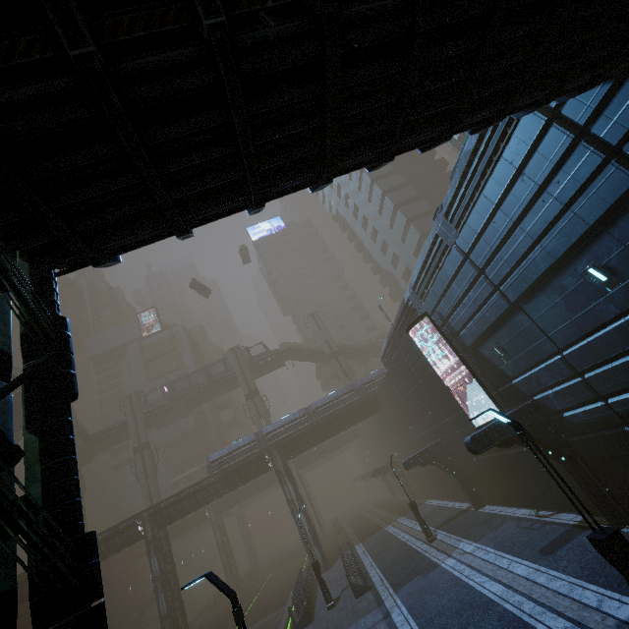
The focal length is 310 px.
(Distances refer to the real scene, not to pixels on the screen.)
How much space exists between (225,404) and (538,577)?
2327 inches

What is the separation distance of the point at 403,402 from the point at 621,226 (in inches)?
900

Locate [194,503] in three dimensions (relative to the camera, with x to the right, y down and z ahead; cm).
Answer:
(-1202, 1888, 3139)

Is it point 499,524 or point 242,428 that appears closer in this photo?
point 499,524

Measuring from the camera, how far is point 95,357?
69.0 meters

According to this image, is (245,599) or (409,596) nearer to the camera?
(409,596)

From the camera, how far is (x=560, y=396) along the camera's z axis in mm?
12195

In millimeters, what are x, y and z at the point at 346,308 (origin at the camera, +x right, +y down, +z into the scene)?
(7179, -1436, 70688)

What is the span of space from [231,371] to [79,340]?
5457 cm

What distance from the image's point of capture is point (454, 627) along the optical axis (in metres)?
11.3

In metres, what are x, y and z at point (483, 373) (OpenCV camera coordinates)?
(8.83, 3.11, 16.47)

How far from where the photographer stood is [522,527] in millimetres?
15852

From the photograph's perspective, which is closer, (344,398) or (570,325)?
(570,325)

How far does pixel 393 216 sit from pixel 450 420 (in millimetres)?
31389

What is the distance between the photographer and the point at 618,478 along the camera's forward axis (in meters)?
11.6

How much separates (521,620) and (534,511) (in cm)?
888

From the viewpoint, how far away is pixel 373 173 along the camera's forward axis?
45.7m

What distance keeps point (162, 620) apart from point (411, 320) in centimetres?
3329

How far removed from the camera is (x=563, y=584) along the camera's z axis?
1034 centimetres

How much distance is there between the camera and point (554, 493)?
15.2m

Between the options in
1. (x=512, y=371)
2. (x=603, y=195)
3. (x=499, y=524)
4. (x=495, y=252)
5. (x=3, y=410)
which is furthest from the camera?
(x=499, y=524)

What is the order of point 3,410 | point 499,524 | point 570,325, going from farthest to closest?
point 499,524
point 570,325
point 3,410

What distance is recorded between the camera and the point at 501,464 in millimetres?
17969
